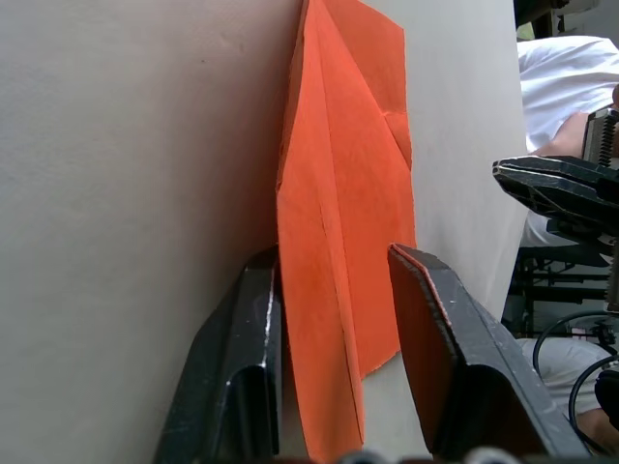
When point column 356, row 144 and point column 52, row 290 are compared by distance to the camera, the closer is point column 52, row 290.
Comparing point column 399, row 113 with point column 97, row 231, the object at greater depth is point column 399, row 113.
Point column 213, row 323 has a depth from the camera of 7 cm.
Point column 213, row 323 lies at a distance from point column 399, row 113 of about 13 cm.
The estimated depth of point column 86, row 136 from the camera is 7 cm.
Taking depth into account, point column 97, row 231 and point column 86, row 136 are 2 cm apart.
